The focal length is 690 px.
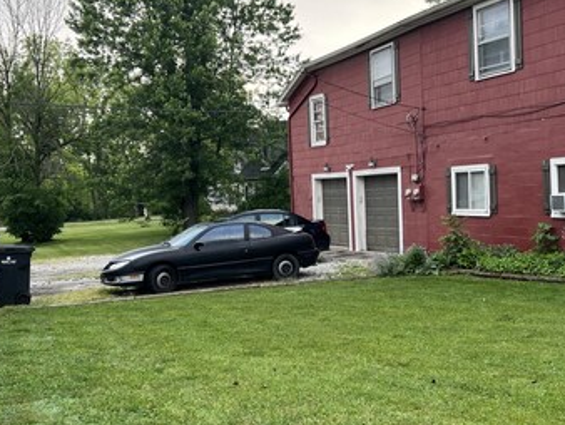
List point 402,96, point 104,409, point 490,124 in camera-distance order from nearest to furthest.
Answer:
point 104,409 < point 490,124 < point 402,96

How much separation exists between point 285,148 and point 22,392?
27.1 metres

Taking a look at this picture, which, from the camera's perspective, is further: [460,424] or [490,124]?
[490,124]

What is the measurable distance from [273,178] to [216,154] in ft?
9.16

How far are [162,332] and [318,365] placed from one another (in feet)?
8.83

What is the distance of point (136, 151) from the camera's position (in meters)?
28.6

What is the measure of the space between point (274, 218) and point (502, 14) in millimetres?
7670

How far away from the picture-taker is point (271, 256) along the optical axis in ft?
44.7

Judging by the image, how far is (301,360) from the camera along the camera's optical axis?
6.11m

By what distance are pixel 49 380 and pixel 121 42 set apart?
2390 cm

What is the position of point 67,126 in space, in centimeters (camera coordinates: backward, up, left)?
(-3632, 447, 1121)

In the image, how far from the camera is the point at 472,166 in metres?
14.5

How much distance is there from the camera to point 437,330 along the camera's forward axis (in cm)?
728

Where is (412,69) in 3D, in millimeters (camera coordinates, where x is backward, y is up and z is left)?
(-16389, 3387, -3086)

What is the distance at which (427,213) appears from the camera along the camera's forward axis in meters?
16.3

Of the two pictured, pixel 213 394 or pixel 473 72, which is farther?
pixel 473 72

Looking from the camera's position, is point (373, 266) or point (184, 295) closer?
point (184, 295)

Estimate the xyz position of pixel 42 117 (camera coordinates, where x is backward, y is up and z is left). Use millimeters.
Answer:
(-35387, 4776, 12186)

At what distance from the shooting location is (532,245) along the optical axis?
508 inches

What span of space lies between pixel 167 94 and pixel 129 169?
148 inches

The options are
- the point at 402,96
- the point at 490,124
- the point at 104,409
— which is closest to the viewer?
the point at 104,409

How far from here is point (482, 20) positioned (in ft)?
46.7

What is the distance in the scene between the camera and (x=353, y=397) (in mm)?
4783
